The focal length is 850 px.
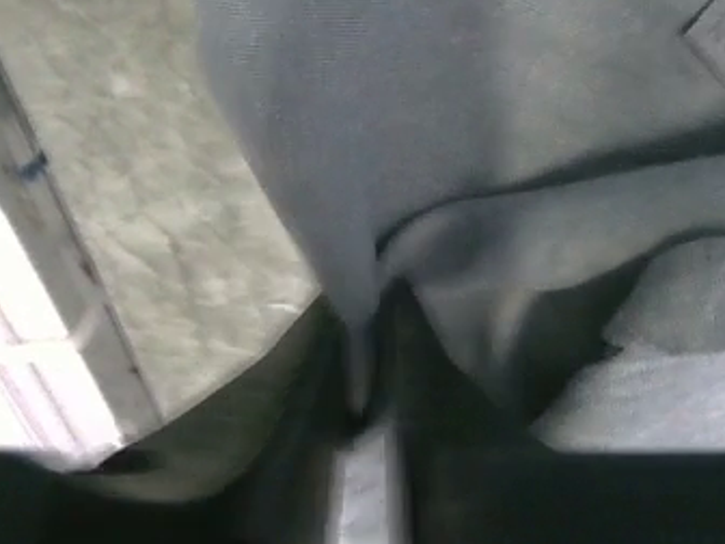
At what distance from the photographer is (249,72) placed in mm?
117

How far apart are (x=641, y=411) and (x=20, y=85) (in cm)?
11.3

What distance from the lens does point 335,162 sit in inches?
4.83

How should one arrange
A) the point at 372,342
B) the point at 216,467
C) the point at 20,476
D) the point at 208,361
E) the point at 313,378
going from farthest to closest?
the point at 208,361
the point at 372,342
the point at 313,378
the point at 216,467
the point at 20,476

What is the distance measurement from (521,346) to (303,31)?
64 mm

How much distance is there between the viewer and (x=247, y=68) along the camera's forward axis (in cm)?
11.7

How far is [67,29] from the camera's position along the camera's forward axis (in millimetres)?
120

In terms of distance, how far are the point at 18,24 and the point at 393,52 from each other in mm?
54

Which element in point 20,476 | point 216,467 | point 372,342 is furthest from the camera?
point 372,342

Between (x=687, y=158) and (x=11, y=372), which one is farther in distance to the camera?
(x=11, y=372)

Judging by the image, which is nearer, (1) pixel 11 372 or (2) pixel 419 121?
(2) pixel 419 121

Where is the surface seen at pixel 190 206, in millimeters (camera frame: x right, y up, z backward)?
(-28, 11, -140)

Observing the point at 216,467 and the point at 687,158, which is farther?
the point at 687,158

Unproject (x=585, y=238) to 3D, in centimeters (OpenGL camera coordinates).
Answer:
(3.3, 0.5, -12.6)

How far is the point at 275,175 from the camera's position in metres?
0.125

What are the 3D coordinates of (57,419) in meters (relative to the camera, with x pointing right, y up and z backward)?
(-0.064, -0.031, -0.183)

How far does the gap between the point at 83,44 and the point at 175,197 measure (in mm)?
29

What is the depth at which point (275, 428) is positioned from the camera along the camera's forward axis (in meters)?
0.092

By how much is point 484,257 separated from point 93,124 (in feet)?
0.209

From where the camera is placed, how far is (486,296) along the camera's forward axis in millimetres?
135

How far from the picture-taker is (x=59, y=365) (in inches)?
6.71

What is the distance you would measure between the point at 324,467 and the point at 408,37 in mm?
60

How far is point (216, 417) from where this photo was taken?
0.291ft
